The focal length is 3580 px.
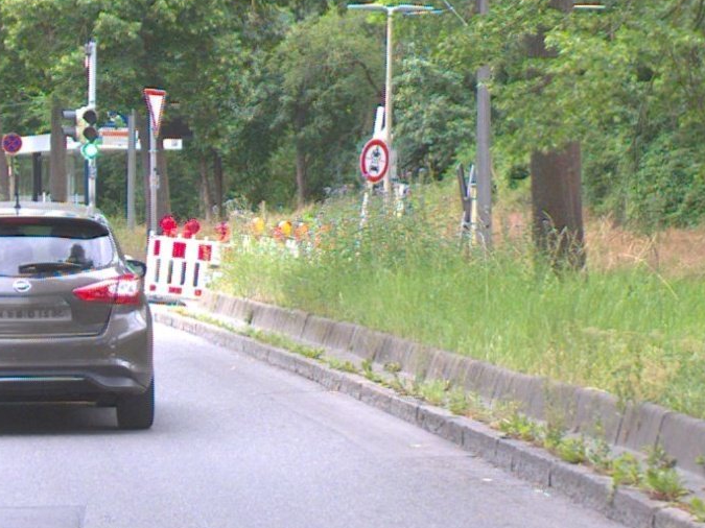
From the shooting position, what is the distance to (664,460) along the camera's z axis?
18270 millimetres

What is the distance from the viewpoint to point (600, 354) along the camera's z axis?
857 inches

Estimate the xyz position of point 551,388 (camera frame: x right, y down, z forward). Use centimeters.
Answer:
(126, 78, 2267)

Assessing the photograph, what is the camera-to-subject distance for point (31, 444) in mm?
22779

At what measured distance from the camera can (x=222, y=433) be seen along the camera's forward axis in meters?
23.8

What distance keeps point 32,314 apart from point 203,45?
40344mm

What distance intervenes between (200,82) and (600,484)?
4849 centimetres

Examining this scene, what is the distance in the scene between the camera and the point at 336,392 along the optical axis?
28.2m

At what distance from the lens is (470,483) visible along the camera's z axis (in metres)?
19.5

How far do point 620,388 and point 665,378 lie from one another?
1.99 ft

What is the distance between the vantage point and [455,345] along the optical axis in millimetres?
26421

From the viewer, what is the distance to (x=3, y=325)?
22.3 meters

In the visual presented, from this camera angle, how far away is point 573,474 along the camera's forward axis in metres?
19.0

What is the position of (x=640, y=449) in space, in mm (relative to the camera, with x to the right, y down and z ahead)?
(1507, 964, 18906)

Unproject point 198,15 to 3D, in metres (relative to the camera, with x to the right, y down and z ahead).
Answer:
(-2.66, -4.29, 61.97)
